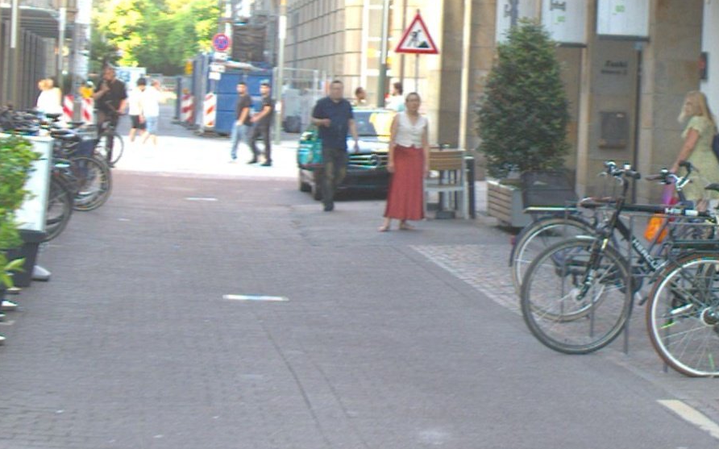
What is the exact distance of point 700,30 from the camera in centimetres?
3290

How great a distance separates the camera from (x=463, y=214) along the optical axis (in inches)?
1359

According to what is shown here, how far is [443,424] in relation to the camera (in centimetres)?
1344

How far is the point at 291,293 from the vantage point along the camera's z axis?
23.0m

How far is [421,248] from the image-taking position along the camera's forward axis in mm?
29362

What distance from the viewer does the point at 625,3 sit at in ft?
109

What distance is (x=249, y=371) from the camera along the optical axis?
15.4 m

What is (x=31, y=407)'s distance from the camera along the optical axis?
13350mm
